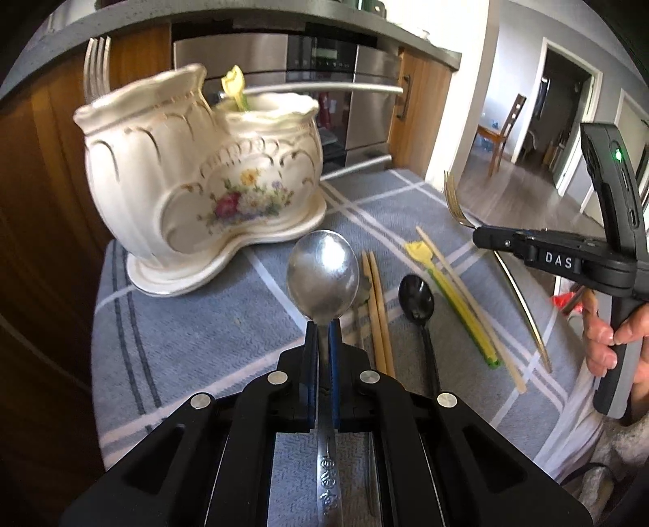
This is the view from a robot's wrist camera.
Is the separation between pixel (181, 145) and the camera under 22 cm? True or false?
True.
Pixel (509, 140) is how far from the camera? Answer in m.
2.354 m.
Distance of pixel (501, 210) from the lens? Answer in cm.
141.4 cm.
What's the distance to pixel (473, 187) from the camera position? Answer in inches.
62.6 in.
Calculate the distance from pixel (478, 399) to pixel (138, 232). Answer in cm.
24.4 cm.
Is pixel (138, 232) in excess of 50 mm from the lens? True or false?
True.
